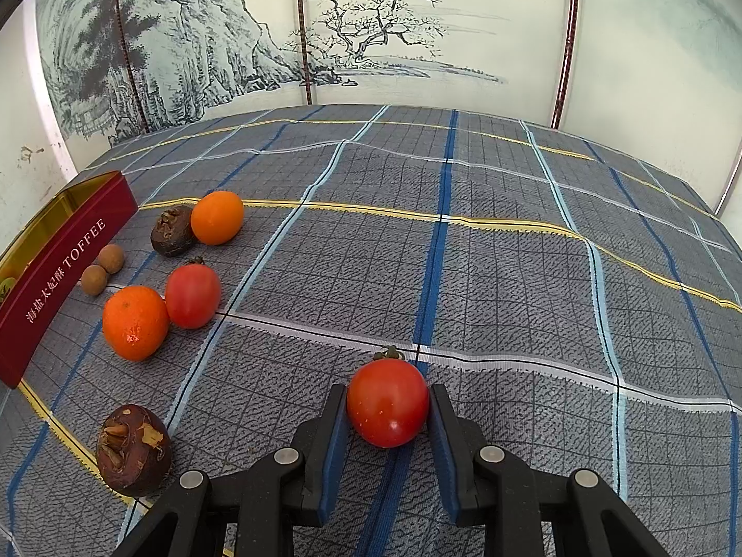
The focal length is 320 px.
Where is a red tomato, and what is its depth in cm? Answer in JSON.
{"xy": [388, 405], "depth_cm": 9.9}
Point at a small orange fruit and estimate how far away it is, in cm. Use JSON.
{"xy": [218, 218], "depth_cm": 18.0}
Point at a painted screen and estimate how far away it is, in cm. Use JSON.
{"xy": [363, 38], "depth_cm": 42.8}
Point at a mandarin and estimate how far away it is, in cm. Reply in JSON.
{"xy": [135, 322], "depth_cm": 12.2}
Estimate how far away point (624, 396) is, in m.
0.122
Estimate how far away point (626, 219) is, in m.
0.226
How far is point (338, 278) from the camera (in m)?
0.174
